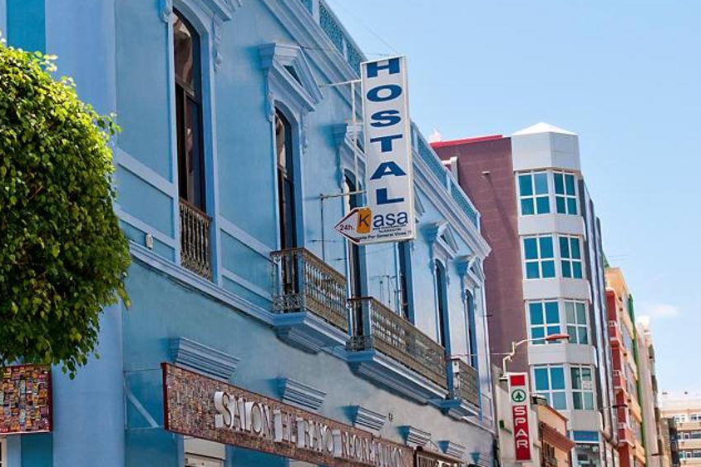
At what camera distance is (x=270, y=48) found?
788 inches

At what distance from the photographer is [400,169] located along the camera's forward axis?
69.1 ft

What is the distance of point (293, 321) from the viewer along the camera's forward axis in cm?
1924

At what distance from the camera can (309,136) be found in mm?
22198

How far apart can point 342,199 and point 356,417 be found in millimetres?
3452

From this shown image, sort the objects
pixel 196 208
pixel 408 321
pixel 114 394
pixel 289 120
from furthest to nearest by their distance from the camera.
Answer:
pixel 408 321
pixel 289 120
pixel 196 208
pixel 114 394

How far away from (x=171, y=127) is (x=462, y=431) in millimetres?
18889

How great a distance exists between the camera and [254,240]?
19.0m

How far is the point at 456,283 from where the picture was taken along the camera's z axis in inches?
1394

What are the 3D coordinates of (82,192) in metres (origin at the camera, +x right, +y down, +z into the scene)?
(-2.03, -0.31, 10.89)

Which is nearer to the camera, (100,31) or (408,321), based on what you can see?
(100,31)

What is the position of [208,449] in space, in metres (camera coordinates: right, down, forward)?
(-1.59, 2.43, 16.27)

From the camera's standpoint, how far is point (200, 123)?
57.5 feet

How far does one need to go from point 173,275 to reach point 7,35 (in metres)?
3.14

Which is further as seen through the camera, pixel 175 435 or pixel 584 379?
pixel 584 379

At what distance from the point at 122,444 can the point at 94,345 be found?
2263 mm

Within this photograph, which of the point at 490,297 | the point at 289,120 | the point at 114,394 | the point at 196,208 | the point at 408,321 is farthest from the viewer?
the point at 490,297

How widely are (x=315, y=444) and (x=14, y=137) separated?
891 cm

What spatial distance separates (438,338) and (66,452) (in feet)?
64.8

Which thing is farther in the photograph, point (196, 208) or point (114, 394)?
point (196, 208)

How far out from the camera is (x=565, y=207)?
7253cm

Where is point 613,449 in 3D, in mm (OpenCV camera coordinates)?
(14008, 11612, 81199)

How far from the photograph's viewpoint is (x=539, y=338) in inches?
2838
